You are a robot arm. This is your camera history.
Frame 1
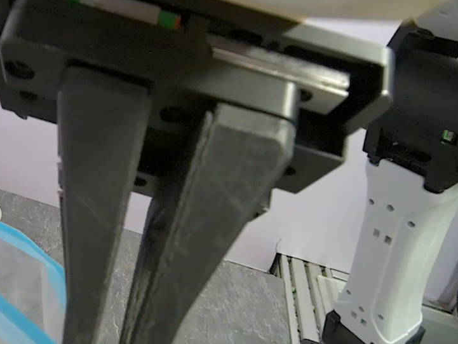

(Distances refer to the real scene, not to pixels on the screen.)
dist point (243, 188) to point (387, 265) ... 369 mm
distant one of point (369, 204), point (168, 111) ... Point (369, 204)
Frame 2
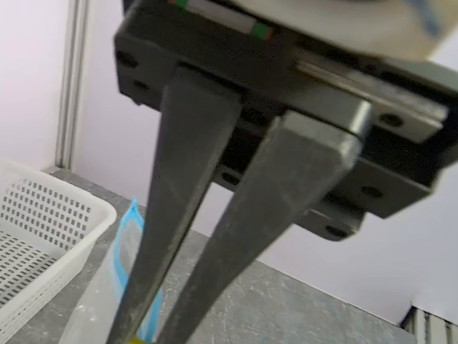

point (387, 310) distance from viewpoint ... 859 mm
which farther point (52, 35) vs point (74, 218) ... Point (52, 35)
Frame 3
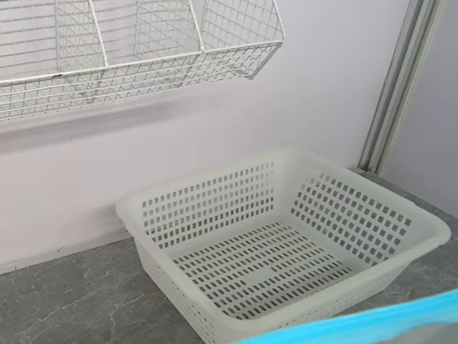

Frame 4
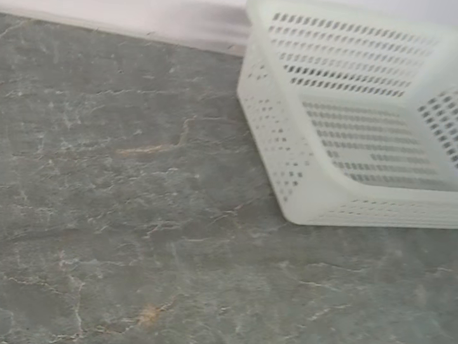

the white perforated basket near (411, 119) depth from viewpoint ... 719 mm
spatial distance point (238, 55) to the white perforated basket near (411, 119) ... 256 mm
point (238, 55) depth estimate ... 652 mm
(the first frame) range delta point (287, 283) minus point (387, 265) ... 364 mm
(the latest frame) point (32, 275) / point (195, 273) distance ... 153 mm
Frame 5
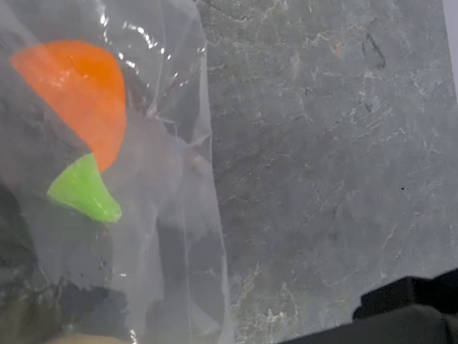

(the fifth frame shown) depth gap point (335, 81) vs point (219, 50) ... 123 mm
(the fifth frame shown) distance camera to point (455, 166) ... 650 mm
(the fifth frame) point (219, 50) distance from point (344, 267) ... 203 mm
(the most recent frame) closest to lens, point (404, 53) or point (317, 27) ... Point (317, 27)
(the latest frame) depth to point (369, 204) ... 457 mm
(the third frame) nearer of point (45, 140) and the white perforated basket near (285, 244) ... Point (45, 140)
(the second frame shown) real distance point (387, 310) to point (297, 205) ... 812 mm
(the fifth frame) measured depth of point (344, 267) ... 403 mm
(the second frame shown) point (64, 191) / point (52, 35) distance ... 350 mm
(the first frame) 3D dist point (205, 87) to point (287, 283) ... 735 mm
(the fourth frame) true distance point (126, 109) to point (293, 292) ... 253 mm
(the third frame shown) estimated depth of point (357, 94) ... 939 mm
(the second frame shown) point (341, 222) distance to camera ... 166 mm
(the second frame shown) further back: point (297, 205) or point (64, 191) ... Point (64, 191)
